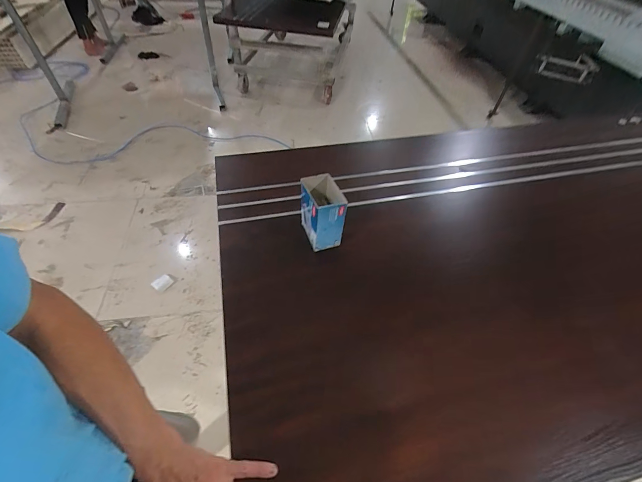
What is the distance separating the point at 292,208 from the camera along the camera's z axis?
27.23 inches

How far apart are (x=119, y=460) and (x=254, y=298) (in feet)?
0.894

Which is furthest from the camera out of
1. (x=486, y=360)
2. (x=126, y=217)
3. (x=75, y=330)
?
(x=126, y=217)

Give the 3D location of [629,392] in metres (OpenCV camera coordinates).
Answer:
(0.484, 0.238, 0.478)

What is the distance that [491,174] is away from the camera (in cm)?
82.8

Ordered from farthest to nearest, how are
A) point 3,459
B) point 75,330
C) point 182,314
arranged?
1. point 182,314
2. point 75,330
3. point 3,459

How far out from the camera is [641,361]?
1.694 ft

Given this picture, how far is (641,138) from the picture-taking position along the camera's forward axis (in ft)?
3.352

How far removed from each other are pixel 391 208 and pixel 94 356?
62.1cm

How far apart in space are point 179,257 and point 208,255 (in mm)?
160

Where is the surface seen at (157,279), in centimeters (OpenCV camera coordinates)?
(-85.0, 20.1, 156.2)

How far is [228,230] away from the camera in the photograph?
65.8cm

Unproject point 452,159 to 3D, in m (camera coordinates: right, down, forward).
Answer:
(0.387, -0.239, 0.898)

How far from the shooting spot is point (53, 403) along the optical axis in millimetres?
279

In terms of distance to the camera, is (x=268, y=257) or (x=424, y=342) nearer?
(x=424, y=342)

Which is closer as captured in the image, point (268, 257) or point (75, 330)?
point (75, 330)

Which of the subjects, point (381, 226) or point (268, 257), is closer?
point (268, 257)

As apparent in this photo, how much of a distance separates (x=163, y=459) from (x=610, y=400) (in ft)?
2.107

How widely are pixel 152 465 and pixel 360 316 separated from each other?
35.1 centimetres

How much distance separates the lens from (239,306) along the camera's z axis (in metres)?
0.530

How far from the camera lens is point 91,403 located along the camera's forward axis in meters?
0.325

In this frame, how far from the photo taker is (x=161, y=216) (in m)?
1.832

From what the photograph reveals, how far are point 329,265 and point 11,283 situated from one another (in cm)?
45.1
